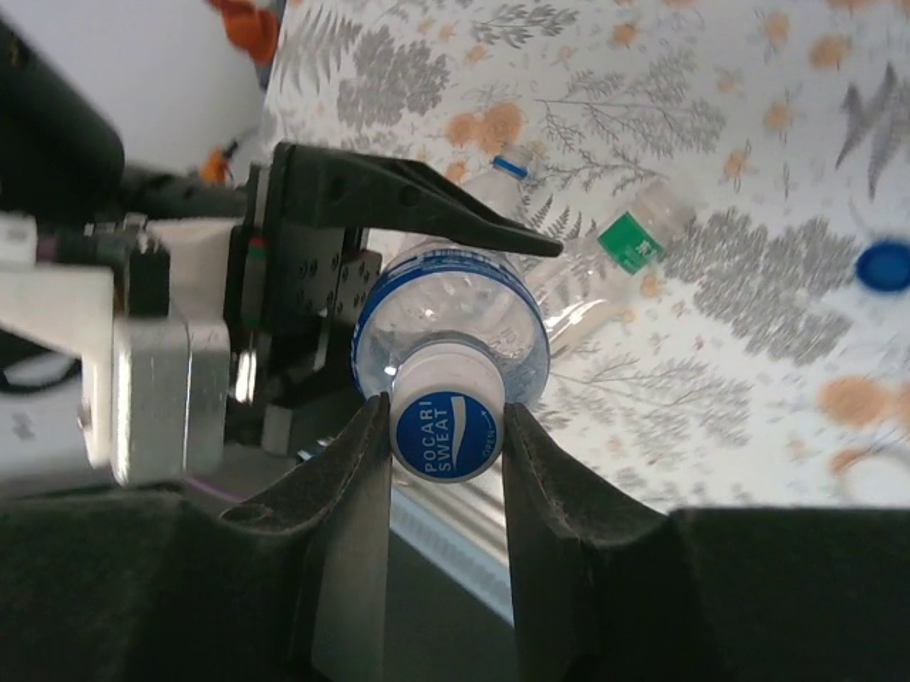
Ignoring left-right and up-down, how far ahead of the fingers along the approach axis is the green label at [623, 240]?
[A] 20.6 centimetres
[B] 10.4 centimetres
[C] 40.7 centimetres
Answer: [A] 20.6 centimetres
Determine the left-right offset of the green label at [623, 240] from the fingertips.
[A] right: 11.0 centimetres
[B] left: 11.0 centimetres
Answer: [A] right: 11.0 centimetres
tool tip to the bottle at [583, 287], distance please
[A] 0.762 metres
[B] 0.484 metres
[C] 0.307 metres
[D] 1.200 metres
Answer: [C] 0.307 metres
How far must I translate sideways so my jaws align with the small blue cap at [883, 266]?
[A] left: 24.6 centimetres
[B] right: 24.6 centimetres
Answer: [B] right: 24.6 centimetres
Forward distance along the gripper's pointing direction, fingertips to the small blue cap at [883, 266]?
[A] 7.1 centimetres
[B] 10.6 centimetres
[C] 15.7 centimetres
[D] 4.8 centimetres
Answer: [C] 15.7 centimetres
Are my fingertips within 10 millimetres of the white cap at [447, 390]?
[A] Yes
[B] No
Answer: [B] No
